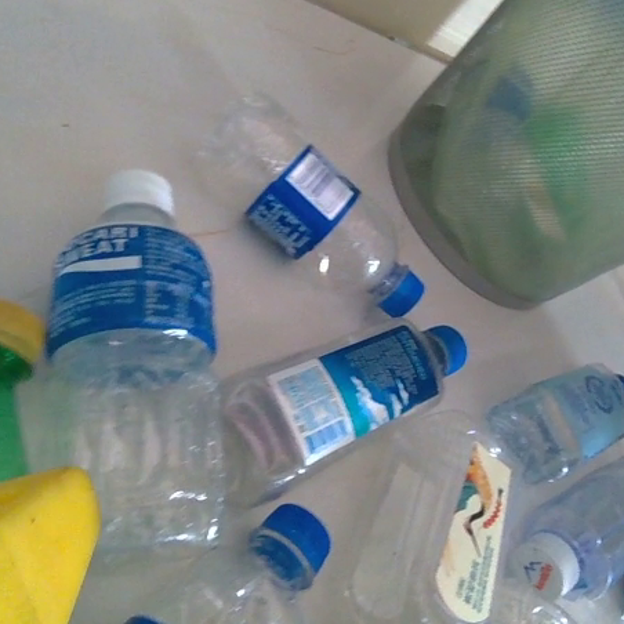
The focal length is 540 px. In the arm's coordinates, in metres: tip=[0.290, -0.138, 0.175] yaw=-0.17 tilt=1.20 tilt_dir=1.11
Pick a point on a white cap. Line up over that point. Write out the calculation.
White cap: at (142, 188)
Spot straight below the gripper: (107, 607)
Gap right in the picture ≈ -0.040 m (measured in the arm's xy plane; from this camera angle, the point appears right of the landing spot)
Gap up in the picture ≈ 0.154 m
Picture right, in the arm's axes = (cos(yaw), sin(yaw)) = (cos(-0.17), sin(-0.17)) = (0.986, -0.169)
Picture up, in the arm's axes = (-sin(yaw), cos(yaw)) = (0.169, 0.986)
Move = gap right · picture right + gap up · picture up = -0.040 · (0.986, -0.169) + 0.154 · (0.169, 0.986) = (-0.013, 0.159) m
New position = tip + move = (0.290, -0.138) + (-0.013, 0.159) = (0.277, 0.021) m
Distance to move = √((-0.013)² + 0.159²) = 0.160 m
Lined up before the move (within 0.02 m)? 0.160 ≥ 0.02, so no
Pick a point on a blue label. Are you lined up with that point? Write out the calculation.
Blue label: at (124, 275)
Spot straight below the gripper: (107, 607)
Gap right in the picture ≈ -0.037 m (measured in the arm's xy plane; from this camera angle, the point appears right of the landing spot)
Gap up in the picture ≈ 0.097 m
Picture right, in the arm's axes = (cos(yaw), sin(yaw)) = (cos(-0.17), sin(-0.17)) = (0.986, -0.169)
Picture up, in the arm's axes = (-sin(yaw), cos(yaw)) = (0.169, 0.986)
Move = gap right · picture right + gap up · picture up = -0.037 · (0.986, -0.169) + 0.097 · (0.169, 0.986) = (-0.020, 0.102) m
New position = tip + move = (0.290, -0.138) + (-0.020, 0.102) = (0.270, -0.036) m
Distance to move = √((-0.020)² + 0.102²) = 0.104 m
Lined up (within 0.02 m)? 0.104 ≥ 0.02, so no
